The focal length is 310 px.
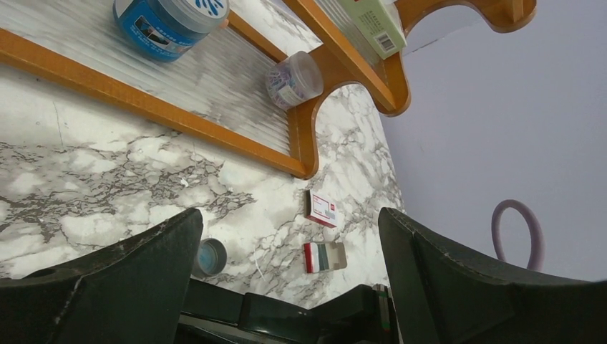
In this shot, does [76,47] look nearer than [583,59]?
Yes

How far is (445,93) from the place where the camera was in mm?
798

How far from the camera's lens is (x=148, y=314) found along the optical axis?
96 mm

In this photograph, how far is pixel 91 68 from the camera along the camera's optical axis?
0.219m

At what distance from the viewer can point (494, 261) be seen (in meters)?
0.085

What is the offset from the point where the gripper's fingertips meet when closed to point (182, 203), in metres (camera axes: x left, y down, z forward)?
(0.103, 0.006, 0.126)

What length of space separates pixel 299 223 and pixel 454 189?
539 millimetres

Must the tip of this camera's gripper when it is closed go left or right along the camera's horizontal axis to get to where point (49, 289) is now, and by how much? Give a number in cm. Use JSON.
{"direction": "left", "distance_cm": 4.1}

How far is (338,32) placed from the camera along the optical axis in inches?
10.08

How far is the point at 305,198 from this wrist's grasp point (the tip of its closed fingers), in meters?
0.290

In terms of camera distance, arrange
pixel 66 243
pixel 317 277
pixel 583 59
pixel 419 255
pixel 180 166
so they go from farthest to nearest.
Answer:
pixel 583 59, pixel 317 277, pixel 180 166, pixel 66 243, pixel 419 255

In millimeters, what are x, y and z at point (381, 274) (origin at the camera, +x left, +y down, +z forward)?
(-139, 184, 574)

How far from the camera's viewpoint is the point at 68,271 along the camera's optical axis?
0.074 m

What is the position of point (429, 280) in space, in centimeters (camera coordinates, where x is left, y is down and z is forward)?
(-3.7, 3.2, 9.3)

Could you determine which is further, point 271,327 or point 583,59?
point 583,59

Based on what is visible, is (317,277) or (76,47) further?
(317,277)

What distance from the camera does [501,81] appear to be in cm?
73.1

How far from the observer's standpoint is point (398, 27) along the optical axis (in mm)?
331

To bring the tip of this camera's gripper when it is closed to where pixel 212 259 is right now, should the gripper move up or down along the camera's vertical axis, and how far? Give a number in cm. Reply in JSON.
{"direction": "down", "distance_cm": 5.4}

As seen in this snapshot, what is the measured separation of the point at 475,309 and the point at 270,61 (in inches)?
16.53

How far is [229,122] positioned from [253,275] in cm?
17.0

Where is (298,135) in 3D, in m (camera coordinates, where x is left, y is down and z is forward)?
(0.010, -0.056, 0.434)

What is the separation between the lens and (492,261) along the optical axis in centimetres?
8.6

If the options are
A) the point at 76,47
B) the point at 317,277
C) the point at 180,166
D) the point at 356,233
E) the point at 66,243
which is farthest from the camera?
the point at 356,233

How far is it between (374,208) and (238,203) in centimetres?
37.4

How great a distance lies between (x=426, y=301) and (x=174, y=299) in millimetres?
89

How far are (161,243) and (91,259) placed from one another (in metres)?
0.022
